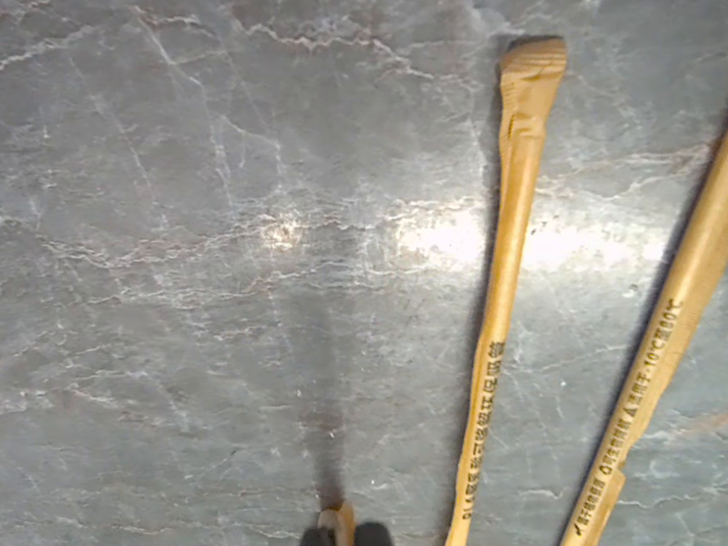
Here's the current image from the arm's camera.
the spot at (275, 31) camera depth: 13.1 centimeters
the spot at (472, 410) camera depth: 19.4 centimeters
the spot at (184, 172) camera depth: 15.5 centimeters
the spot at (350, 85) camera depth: 13.8 centimeters
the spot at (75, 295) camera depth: 18.3 centimeters
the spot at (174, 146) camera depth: 15.0 centimeters
